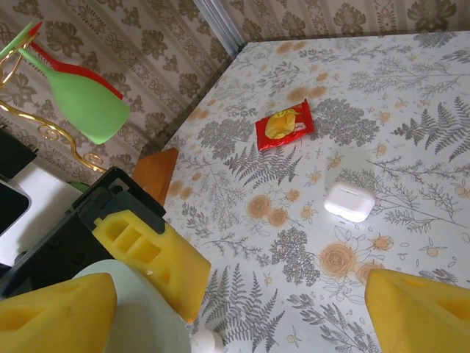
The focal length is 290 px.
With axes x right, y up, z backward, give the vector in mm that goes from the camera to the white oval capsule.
139, -33, -350
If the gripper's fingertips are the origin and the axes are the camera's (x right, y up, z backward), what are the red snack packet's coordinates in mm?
82, 125, -400
